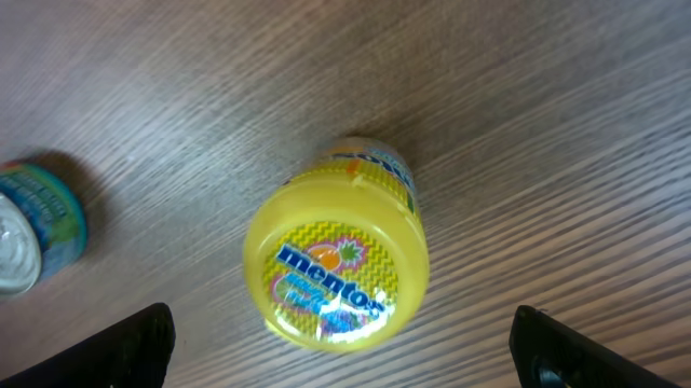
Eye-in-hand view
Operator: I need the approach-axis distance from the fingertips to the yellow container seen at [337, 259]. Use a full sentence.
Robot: Projected onto the approach axis, the distance from the fingertips to the yellow container seen at [337, 259] comes to 0.008 m.
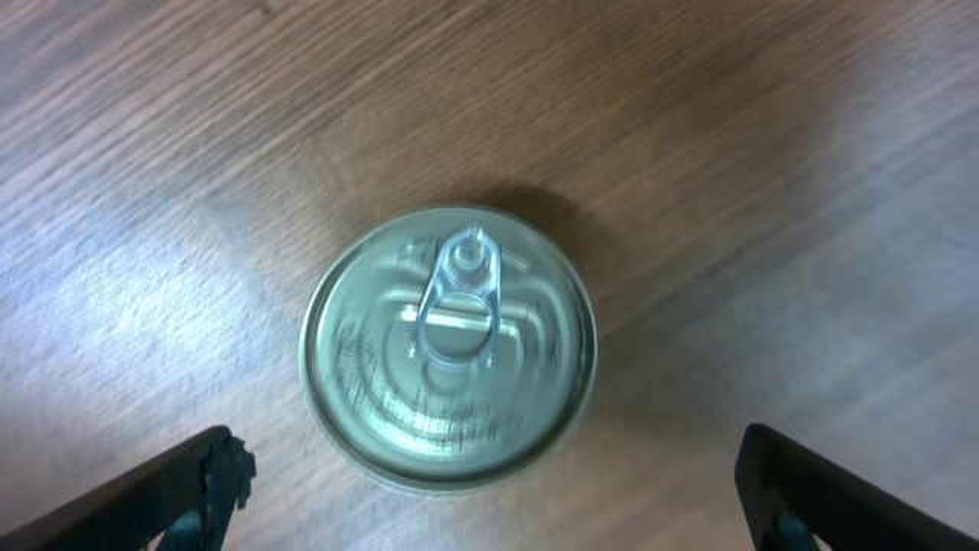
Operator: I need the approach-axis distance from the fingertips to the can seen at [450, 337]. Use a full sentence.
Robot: Projected onto the approach axis, the distance from the fingertips to the can seen at [450, 337] comes to 0.036 m.
